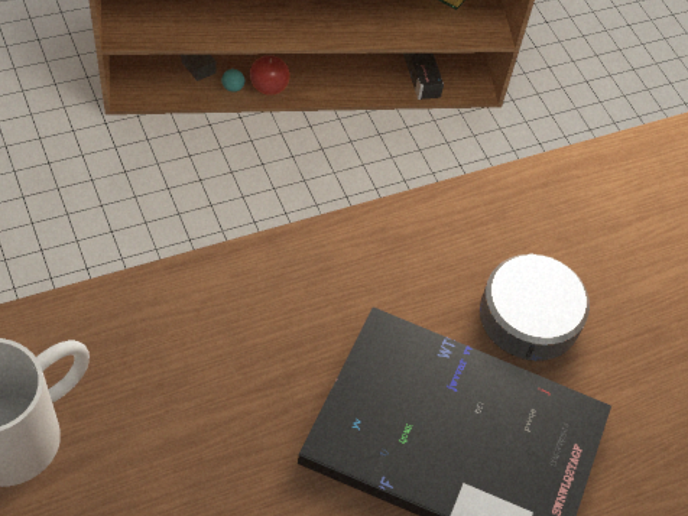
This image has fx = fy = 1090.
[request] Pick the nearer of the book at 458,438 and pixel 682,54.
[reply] the book at 458,438
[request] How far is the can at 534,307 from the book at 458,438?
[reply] 12.5 cm
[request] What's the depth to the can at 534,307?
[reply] 84.5 cm
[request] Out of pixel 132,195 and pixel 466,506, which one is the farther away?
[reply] pixel 132,195
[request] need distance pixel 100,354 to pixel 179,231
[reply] 97.7 cm
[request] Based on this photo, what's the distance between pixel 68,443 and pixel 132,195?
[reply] 107.6 cm
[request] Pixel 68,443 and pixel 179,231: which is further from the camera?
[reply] pixel 179,231
